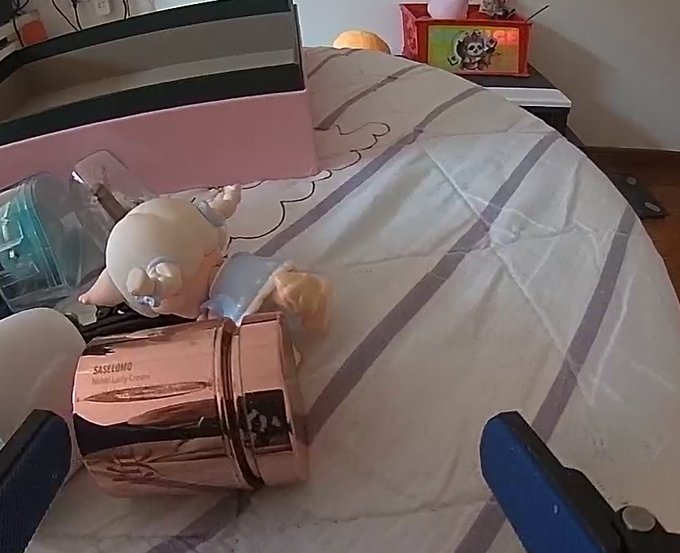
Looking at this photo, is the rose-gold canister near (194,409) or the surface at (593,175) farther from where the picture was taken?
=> The surface at (593,175) is more distant.
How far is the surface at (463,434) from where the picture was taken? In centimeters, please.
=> About 13.1 centimeters.
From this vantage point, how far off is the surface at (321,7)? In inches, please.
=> It's roughly 49.3 inches from the lens.
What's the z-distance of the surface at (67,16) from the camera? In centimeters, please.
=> It's about 115.2 centimeters away.
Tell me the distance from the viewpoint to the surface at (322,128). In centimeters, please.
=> Its depth is about 28.1 centimeters.
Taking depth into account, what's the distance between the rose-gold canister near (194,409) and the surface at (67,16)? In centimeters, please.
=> Around 153.2 centimeters.
